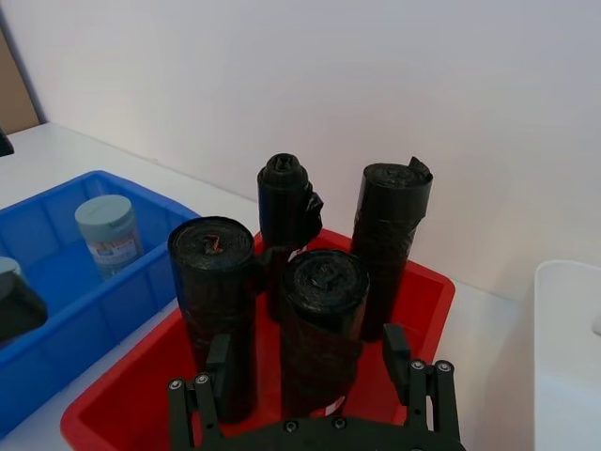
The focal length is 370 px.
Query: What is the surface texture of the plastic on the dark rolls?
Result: Wrinkled and glossy.
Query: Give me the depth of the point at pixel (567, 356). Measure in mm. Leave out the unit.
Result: 299
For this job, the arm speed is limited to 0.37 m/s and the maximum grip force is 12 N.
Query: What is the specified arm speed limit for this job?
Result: 0.37 m/s.
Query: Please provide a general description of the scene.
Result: Four black plastic-wrapped rolls stand upright in a red bin on a white surface, with a dark gripper in the foreground. To the left is a blue bin holding a container with a grey-green lid, and a white object is partly visible at the right edge. A plain pale wall forms the background.
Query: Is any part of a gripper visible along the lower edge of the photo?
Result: Yes, it is visible.
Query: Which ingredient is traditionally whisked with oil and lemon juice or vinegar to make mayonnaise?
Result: Egg yolk.
